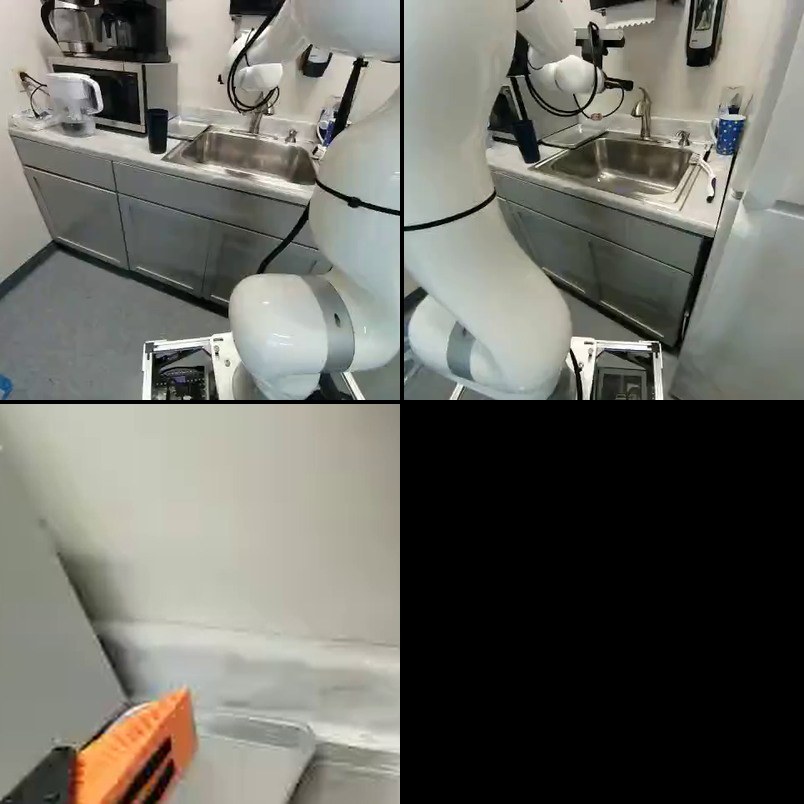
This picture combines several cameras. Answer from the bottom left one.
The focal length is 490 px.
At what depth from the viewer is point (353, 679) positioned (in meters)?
0.47

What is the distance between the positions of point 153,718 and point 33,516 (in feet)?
1.26

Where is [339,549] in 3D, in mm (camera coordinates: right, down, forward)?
(120, -49, 430)

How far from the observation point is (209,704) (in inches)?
23.52

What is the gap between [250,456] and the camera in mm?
433

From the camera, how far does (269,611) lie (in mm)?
518

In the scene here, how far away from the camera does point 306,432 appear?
0.39m

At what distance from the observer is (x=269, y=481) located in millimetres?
435

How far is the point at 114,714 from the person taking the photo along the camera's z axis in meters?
0.61

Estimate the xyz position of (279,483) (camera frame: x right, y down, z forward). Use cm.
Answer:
(6.6, -10.5, 43.0)

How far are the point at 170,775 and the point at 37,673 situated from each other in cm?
37.7

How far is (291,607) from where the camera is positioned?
0.50 m

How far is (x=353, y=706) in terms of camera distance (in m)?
0.49

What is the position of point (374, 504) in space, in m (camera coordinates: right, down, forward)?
(0.139, -0.083, 0.389)

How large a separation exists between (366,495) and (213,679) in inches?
11.06

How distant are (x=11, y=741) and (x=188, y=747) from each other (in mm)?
362

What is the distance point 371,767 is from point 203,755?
177 millimetres

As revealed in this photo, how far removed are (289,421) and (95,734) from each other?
38.6 cm

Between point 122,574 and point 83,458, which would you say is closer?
point 83,458
